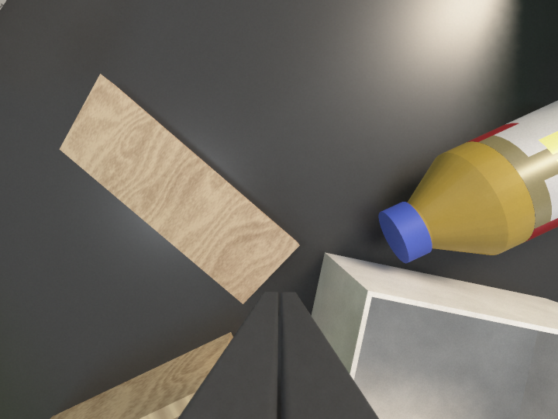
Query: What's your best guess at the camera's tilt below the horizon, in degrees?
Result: 88
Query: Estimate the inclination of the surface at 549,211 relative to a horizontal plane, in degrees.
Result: 26
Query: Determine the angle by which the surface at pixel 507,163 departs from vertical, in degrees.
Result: 59
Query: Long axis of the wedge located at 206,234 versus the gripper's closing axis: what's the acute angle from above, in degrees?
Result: 40
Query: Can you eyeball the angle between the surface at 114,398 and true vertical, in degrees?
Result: 0
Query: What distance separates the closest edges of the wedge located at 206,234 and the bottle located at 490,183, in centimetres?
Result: 4.7
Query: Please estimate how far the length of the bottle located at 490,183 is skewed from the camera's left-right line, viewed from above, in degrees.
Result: 24
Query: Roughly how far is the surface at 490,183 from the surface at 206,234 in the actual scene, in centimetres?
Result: 14.9
